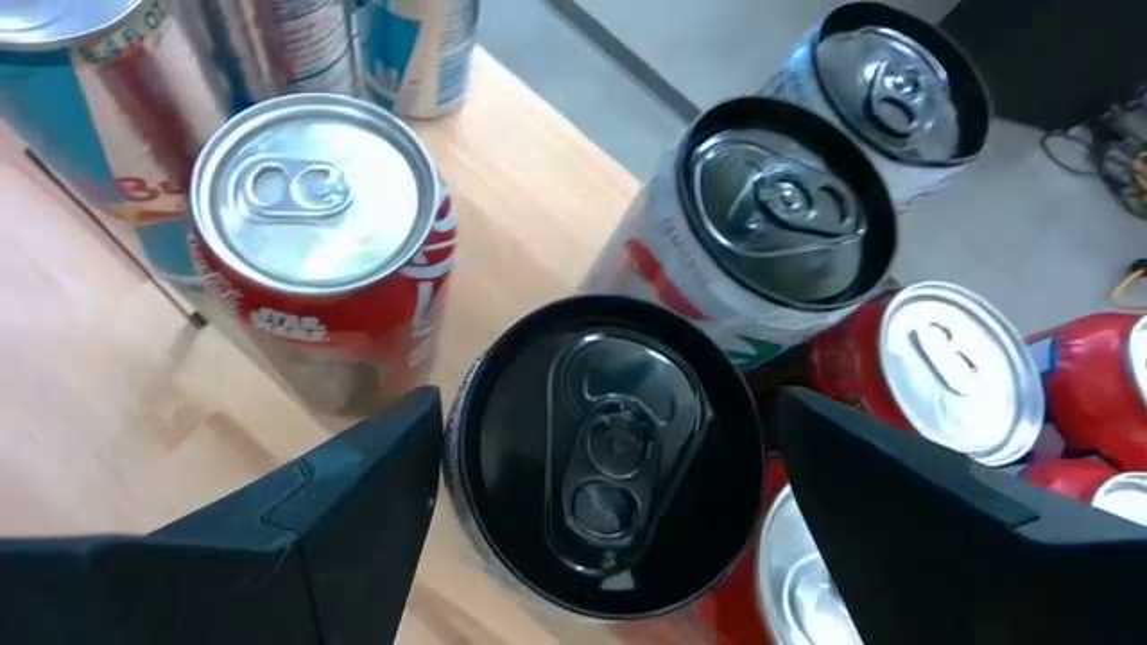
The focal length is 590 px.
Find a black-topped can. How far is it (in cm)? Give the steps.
Location: (603, 463)
Opposite edges: (447, 457), (762, 457)
Size in the image = 762 - 447 = 315 px
Actual size ~ 5.5 cm
Distance = focal length * actual size / size in the image = 590 * 5.5 / 315 = 10.3 cm
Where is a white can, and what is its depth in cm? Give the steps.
Location: (750, 242)
Opposite edges: (656, 174), (855, 306)
Size in the image = sqrt((855 - 656)**2 + (306 - 174)**2) = 239 px
Actual size ~ 5.1 cm
Distance = focal length * actual size / size in the image = 590 * 5.1 / 239 = 12.6 cm
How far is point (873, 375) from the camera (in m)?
0.16
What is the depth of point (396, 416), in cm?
9.1
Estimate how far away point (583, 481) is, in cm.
9.7
